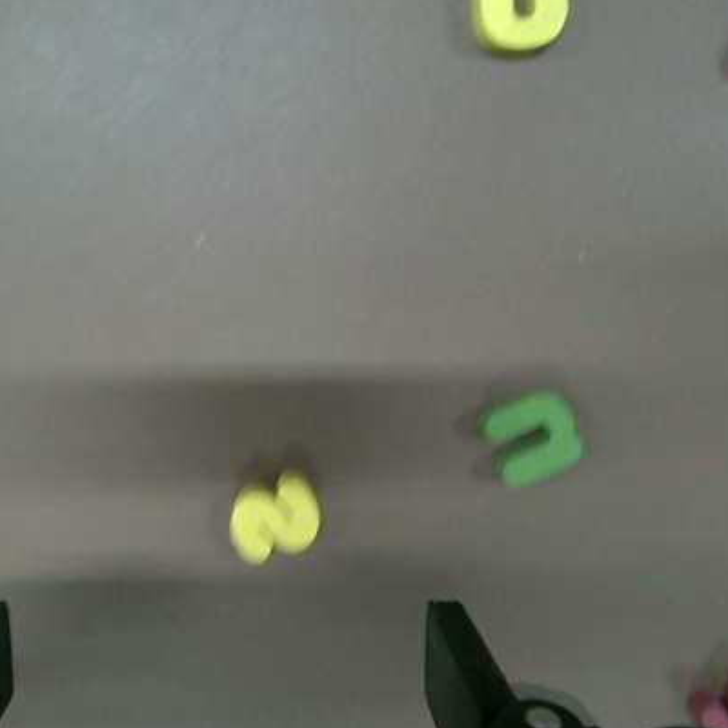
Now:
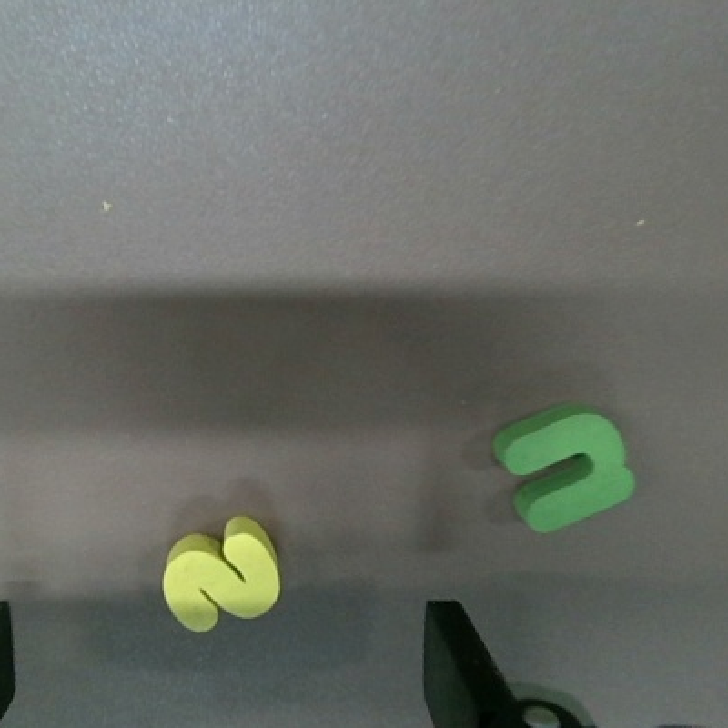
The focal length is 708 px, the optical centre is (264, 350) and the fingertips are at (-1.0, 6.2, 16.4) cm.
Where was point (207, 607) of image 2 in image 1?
[262, 544]
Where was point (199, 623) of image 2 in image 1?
[255, 557]
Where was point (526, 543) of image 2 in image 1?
[502, 498]
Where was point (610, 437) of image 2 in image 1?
[563, 412]
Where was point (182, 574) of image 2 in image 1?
[244, 517]
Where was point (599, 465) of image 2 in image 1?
[555, 434]
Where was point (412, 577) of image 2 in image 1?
[418, 526]
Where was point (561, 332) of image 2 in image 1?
[525, 341]
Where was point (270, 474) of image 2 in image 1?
[312, 438]
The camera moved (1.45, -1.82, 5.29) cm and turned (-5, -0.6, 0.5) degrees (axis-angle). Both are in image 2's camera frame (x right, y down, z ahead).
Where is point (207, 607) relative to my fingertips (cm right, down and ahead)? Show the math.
In image 1: (262, 544)
Lens distortion: small
With the camera's turn undone = (262, 544) rotated by (5, 0.6, -0.5) degrees = (271, 479)
Disparity in y = 479 - 607 = -128 px
Pixels from centre = 479 - 350 = 129 px
Depth = (focal length × move down - pixels from centre × move ahead) / disparity = (708 × (-1.82) - 129 × 5.29) / (-128) = (-1288.56 - 682.41) / (-128) = -1970.97 / (-128) = 15.4 cm
Right of the camera = (x - centre x) × depth / focal length = (207 - 264) × 15.4 / 708 = -1.2 cm
Down from the camera = (y - centre y) × depth / focal length = (607 - 350) × 15.4 / 708 = 5.6 cm
Offset = (right, down, depth) - fingertips = (-1.2, 5.6, 15.4) - (-1.0, 6.2, 16.4) = (-0.2, -0.6, -1.0) cm
Would the fingertips close on that exact spot? yes
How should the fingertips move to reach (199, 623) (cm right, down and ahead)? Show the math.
In image 1: (255, 557)
Lens distortion: small
With the camera's turn undone = (255, 557) rotated by (5, 0.6, -0.5) degrees = (264, 491)
Disparity in y = 491 - 623 = -132 px
Pixels from centre = 491 - 350 = 141 px
Depth = (focal length × move down - pixels from centre × move ahead) / disparity = (708 × (-1.82) - 141 × 5.29) / (-132) = (-1288.56 - 745.89) / (-132) = -2034.45 / (-132) = 15.4 cm
Right of the camera = (x - centre x) × depth / focal length = (199 - 264) × 15.4 / 708 = -1.4 cm
Down from the camera = (y - centre y) × depth / focal length = (623 - 350) × 15.4 / 708 = 5.9 cm
Offset = (right, down, depth) - fingertips = (-1.4, 5.9, 15.4) - (-1.0, 6.2, 16.4) = (-0.4, -0.3, -1.0) cm
Would the fingertips close on that exact spot? yes
